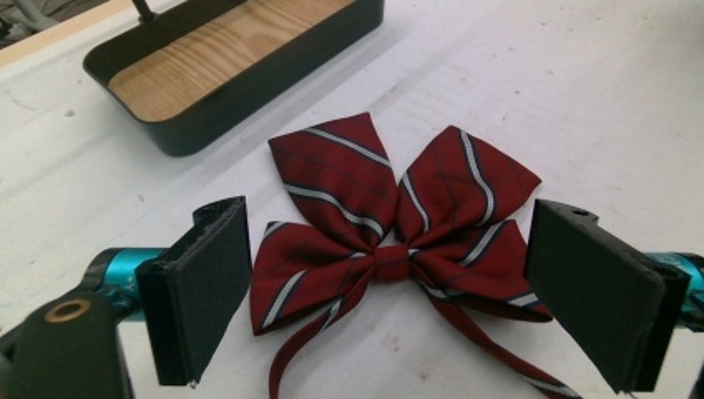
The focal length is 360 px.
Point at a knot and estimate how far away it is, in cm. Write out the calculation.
Pixel: (392, 270)
Edge pixels: (389, 247), (393, 282)
Apparent span = sqrt((393 - 389)^2 + (282 - 247)^2) = 35 px
Real span: about 1.5 cm
Depth = focal length * real span / apparent span = 360 * 1.5 / 35 = 15.4 cm
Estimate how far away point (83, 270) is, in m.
0.179
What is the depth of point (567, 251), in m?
0.084
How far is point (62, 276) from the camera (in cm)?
17.8
